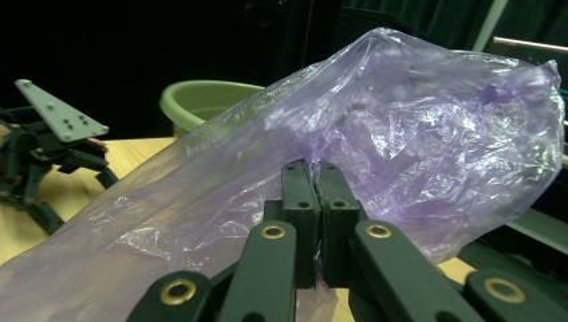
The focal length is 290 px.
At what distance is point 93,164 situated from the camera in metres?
0.388

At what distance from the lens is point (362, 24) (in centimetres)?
150.1

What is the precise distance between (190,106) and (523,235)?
2.170 m

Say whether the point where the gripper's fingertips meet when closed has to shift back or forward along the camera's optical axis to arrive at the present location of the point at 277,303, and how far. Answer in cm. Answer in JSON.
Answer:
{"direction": "back", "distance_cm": 6.3}

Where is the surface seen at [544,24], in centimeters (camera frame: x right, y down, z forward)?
(127.7, -66.6, 142.0)

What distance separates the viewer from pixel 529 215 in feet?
5.222

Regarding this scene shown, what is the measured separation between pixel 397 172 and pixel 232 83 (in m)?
0.263

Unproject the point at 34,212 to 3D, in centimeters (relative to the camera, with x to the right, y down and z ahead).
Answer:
(-27.3, 5.6, 31.7)

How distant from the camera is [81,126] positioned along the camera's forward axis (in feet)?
1.143

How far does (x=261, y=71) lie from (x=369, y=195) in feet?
5.039

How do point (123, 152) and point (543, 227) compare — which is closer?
point (123, 152)

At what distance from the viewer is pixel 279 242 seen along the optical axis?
0.217ft

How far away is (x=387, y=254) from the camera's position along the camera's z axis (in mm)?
62

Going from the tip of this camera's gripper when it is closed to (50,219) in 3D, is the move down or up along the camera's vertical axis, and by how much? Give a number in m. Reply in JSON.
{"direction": "down", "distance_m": 0.057}

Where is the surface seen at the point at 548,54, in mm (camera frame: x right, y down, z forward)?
(1269, -510, 1388)

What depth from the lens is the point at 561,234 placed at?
59.33 inches

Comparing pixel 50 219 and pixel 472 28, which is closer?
pixel 50 219

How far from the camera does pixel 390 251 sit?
0.205 ft

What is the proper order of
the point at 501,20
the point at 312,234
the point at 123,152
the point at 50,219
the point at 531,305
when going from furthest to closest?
the point at 501,20
the point at 123,152
the point at 50,219
the point at 312,234
the point at 531,305

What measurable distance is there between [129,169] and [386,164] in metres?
0.474

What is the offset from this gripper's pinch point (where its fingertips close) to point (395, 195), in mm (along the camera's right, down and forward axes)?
(39, 8, 11)

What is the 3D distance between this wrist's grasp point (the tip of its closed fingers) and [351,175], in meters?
0.026

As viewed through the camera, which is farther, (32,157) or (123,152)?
(123,152)

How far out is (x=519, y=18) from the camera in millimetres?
1476

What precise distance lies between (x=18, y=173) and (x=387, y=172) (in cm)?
38.1

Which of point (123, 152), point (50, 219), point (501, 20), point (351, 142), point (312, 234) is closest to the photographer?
point (312, 234)
